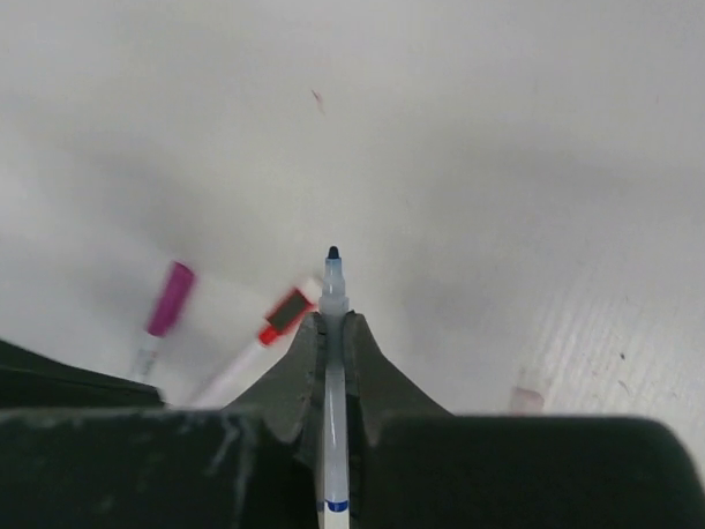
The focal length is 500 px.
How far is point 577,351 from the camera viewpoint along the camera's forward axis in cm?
21.9

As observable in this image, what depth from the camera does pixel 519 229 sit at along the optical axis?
8.97 inches

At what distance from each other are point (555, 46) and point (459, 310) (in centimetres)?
12.8

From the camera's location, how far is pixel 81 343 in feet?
0.971

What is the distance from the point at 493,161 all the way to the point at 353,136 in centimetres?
7.0

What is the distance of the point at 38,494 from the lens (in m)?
0.031

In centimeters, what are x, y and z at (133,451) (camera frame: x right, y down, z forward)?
(-1.5, 1.3, 3.3)

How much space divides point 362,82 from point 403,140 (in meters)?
0.038

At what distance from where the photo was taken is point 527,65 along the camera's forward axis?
0.230m

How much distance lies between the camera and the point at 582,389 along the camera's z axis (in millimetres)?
218

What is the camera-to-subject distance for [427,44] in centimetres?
24.4

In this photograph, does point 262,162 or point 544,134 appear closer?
point 544,134

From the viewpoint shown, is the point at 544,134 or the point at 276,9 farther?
the point at 276,9

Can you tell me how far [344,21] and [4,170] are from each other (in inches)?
9.56

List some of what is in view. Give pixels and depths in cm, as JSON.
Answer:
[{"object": "blue-tipped pen", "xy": [332, 288], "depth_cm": 14.6}]

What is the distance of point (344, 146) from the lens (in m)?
0.254

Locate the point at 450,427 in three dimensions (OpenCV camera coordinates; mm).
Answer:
(7, 11, 35)

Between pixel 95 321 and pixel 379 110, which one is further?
pixel 95 321
